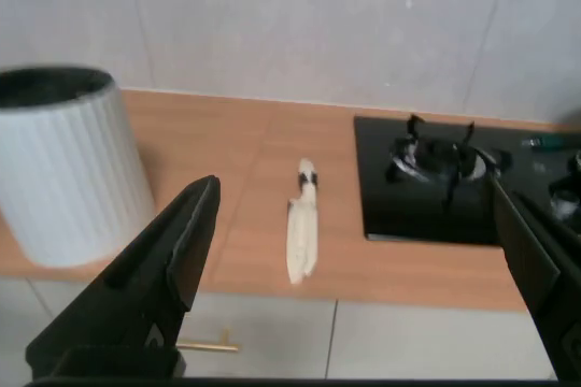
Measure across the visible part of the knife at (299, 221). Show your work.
Actual size ≈ 4.4 cm
Edges: (287, 221), (317, 221)
Size in pixels = 317 - 287 = 30 px
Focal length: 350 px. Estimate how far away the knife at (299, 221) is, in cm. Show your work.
Distance = focal length · actual size / size in pixels = 350 · 4.4 / 30 = 51.3 cm
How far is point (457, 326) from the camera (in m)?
0.493
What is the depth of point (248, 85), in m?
0.885
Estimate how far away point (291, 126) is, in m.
0.783
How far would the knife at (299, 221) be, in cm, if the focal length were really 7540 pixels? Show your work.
Distance = focal length · actual size / size in pixels = 7540 · 4.4 / 30 = 1105.9 cm
